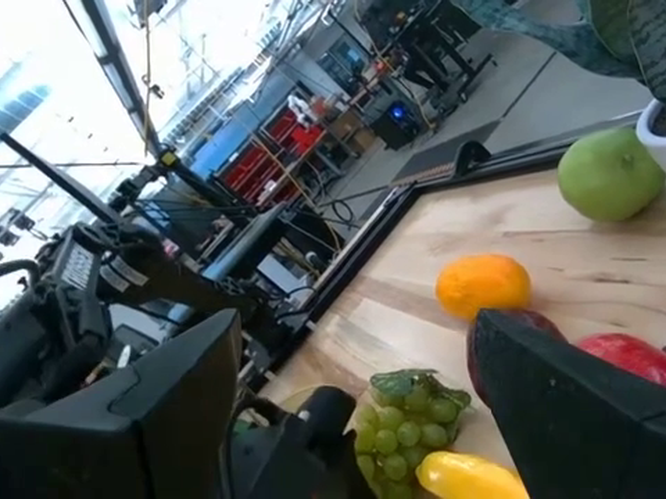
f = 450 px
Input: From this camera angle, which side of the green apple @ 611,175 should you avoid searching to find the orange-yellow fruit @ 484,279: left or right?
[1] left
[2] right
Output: 2
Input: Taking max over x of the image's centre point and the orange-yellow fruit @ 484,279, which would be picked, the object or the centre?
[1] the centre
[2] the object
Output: 2
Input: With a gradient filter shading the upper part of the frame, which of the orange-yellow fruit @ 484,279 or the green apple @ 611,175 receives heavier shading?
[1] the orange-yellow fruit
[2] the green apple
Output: 2
